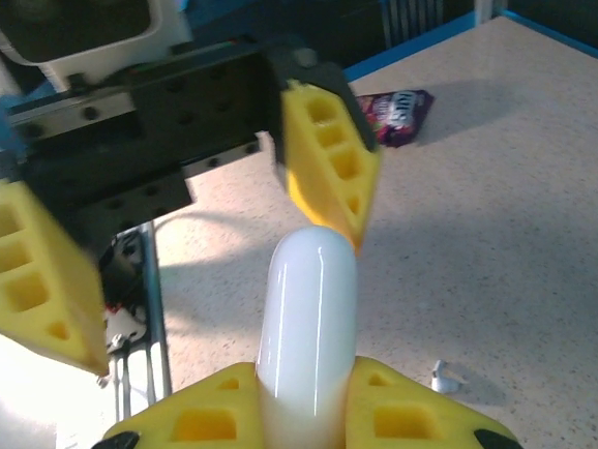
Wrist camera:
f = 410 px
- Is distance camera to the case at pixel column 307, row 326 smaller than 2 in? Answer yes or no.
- no
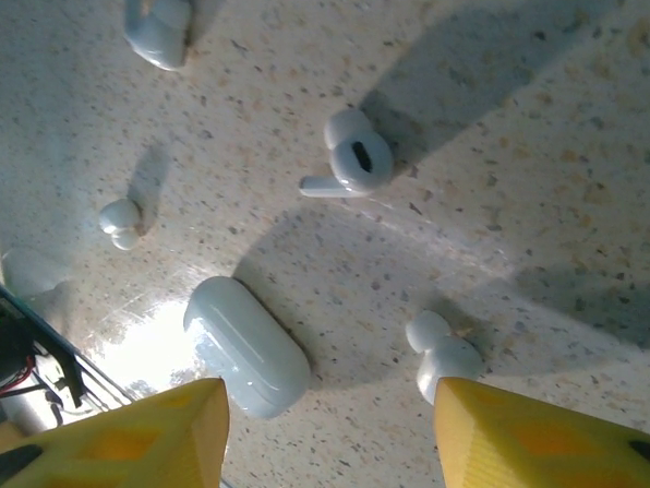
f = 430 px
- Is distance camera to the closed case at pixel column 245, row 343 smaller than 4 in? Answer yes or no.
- no
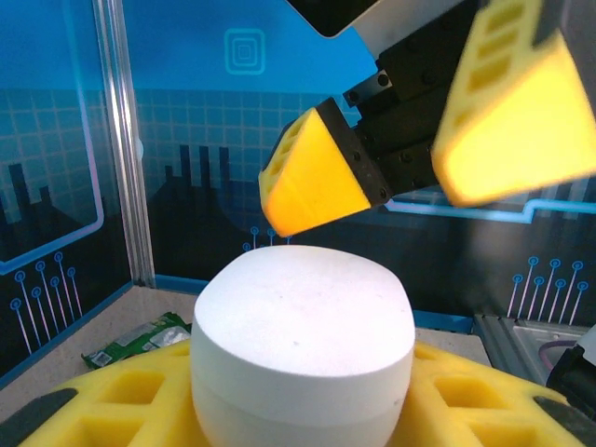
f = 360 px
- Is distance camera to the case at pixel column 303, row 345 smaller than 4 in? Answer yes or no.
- yes
